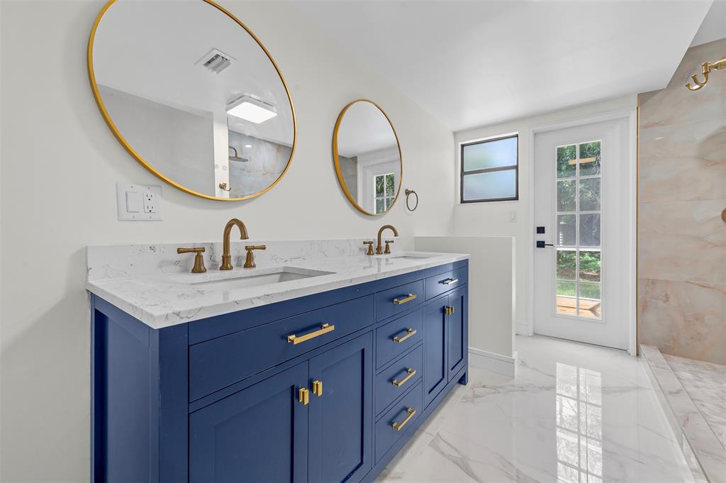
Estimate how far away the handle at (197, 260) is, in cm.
101.0
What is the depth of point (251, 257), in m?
1.158
